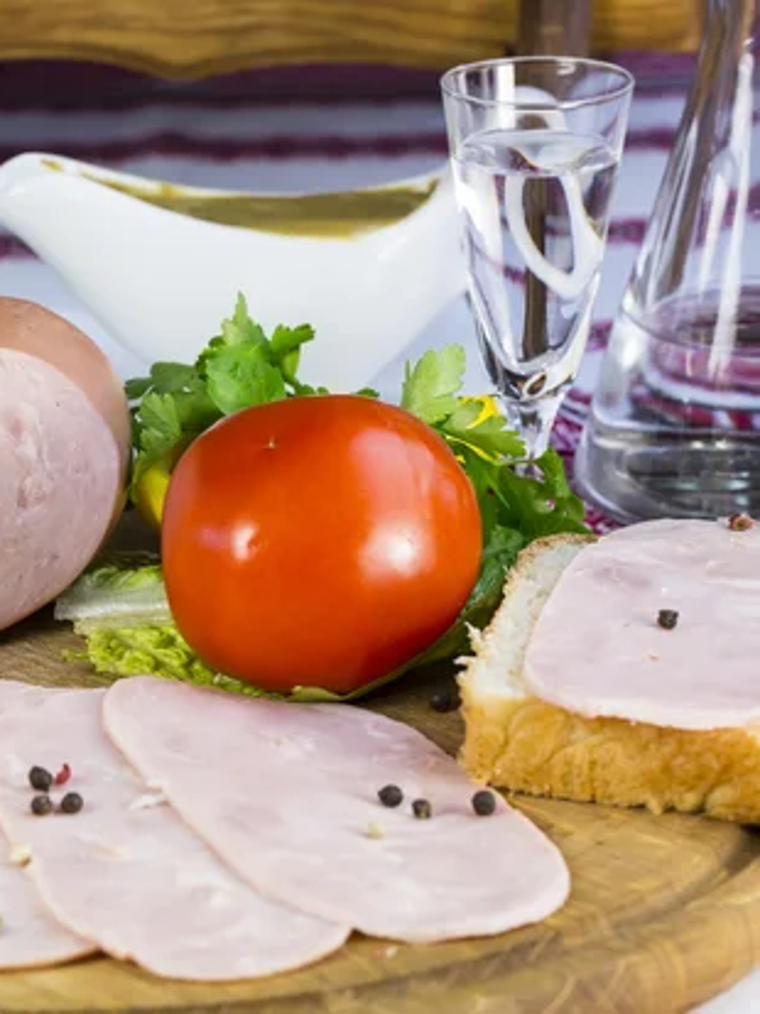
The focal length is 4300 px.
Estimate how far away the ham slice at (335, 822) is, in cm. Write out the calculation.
Opposite edges: (102, 720), (570, 893)
Actual size ≈ 11.0 cm
Size in pixels = √((570 - 102)² + (893 - 720)²) = 499 px
Distance = focal length × actual size / size in pixels = 4300 × 11.0 / 499 = 94.8 cm
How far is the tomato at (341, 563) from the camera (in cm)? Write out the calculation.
Opposite edges: (159, 543), (482, 543)
Actual size ≈ 7.6 cm
Size in pixels = 482 - 159 = 323 px
Distance = focal length × actual size / size in pixels = 4300 × 7.6 / 323 = 101.2 cm
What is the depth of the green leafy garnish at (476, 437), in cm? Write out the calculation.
Opposite edges: (57, 617), (586, 524)
Actual size ≈ 13.4 cm
Size in pixels = √((586 - 57)² + (617 - 524)²) = 537 px
Distance = focal length × actual size / size in pixels = 4300 × 13.4 / 537 = 107.3 cm
